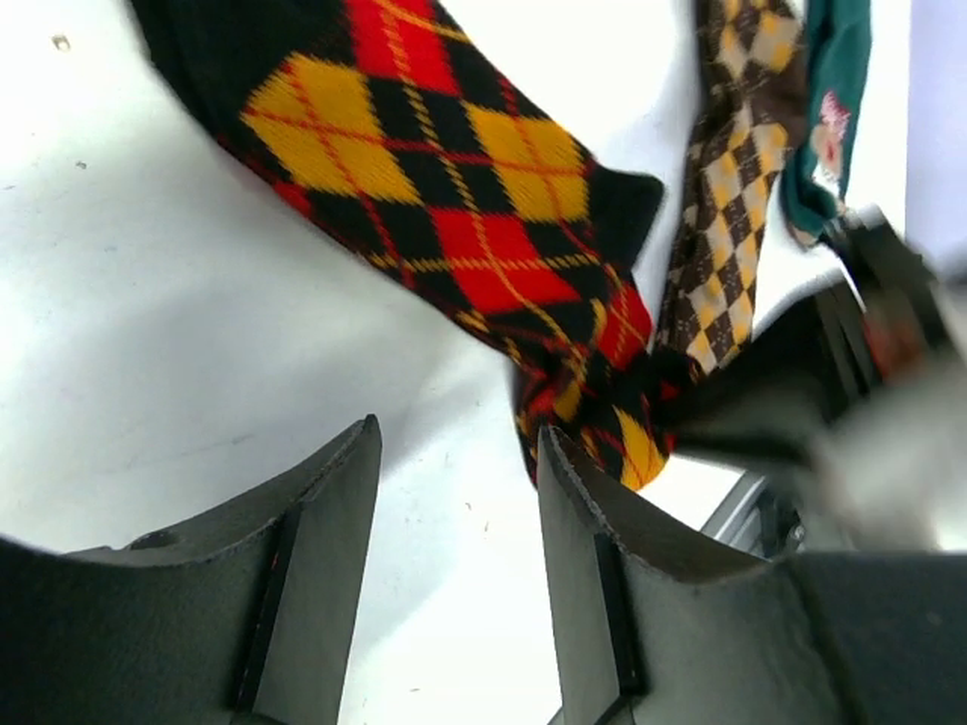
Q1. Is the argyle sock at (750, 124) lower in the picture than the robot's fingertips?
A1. No.

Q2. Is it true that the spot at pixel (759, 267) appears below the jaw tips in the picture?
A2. No.

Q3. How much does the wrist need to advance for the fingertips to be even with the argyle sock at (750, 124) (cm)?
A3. Approximately 19.4 centimeters.

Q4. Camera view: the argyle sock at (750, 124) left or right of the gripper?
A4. Right.

